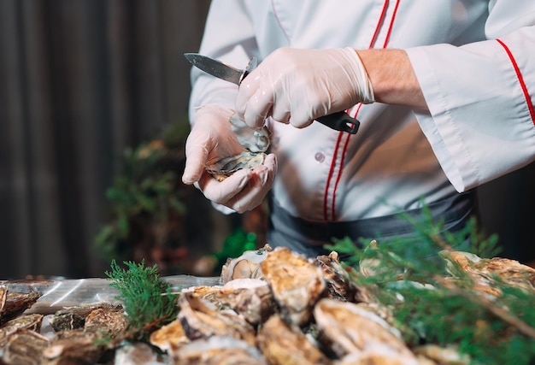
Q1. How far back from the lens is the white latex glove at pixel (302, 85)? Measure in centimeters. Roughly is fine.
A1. 82

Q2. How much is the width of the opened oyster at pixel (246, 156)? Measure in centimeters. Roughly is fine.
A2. 6

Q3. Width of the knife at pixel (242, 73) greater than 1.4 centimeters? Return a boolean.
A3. True

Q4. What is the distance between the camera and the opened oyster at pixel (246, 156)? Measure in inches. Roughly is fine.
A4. 37

